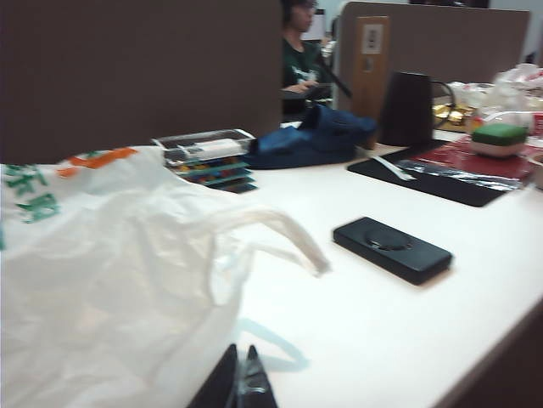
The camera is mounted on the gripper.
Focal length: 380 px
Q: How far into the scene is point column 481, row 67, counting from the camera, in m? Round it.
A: approx. 1.45 m
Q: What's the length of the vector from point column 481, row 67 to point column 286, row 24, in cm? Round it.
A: approx. 105 cm
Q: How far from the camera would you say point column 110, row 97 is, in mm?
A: approx. 722 mm
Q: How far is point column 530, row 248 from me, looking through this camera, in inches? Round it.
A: approx. 19 in
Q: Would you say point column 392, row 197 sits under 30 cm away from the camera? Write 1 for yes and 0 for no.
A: 0
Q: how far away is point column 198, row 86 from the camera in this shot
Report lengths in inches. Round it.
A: approx. 32 in
